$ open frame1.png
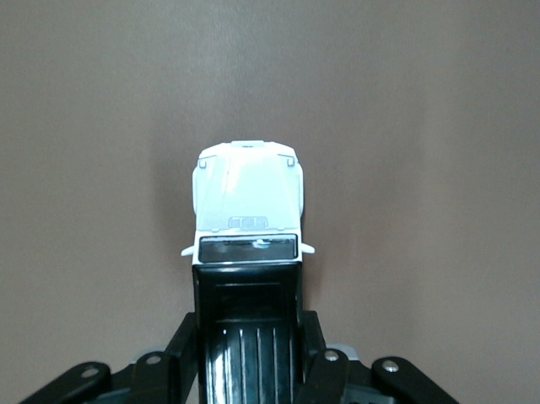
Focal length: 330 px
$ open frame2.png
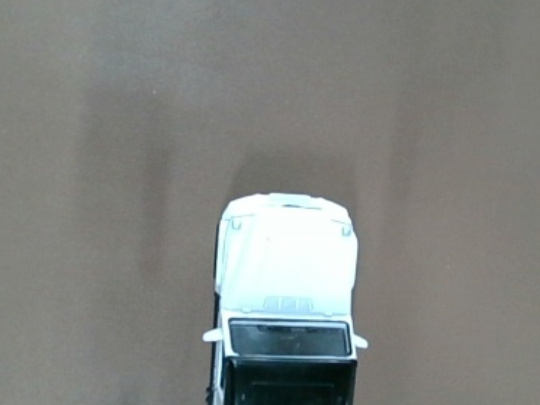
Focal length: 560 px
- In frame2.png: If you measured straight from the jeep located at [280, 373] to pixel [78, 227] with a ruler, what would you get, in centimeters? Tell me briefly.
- Just about 9.7 centimetres.
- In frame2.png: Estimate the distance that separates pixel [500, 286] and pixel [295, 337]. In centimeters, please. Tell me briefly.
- That's roughly 10.4 centimetres.
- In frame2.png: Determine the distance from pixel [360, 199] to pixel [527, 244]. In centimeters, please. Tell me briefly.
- Best guess: 7.5 centimetres.
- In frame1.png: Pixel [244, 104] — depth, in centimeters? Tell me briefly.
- Maybe 17.0 centimetres.
